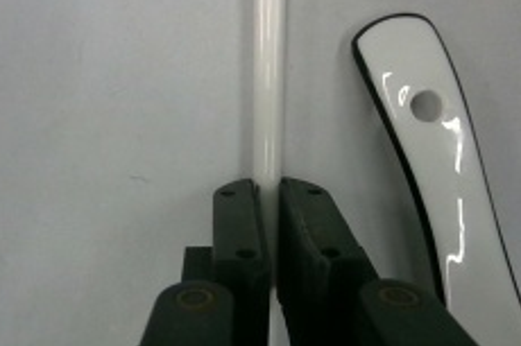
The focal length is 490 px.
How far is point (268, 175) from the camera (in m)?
0.100
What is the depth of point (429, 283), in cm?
11.2
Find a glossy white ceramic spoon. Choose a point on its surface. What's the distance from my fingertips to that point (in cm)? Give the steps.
Where the fingertips would meet: pixel (268, 218), depth ≈ 11.4 cm
Glossy white ceramic spoon: pixel (404, 64), depth ≈ 9.9 cm
Ahead = object depth − fingertip depth = 9.9 − 11.4 = -1.5 cm
Right of the fingertips ≈ 2.6 cm
Down from the fingertips ≈ -3.2 cm
Straight-line distance = √(ahead² + right² + down²) = √((-1.5)² + 2.6² + (-3.2)²) = 4.4 cm
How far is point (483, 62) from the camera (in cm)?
10.5
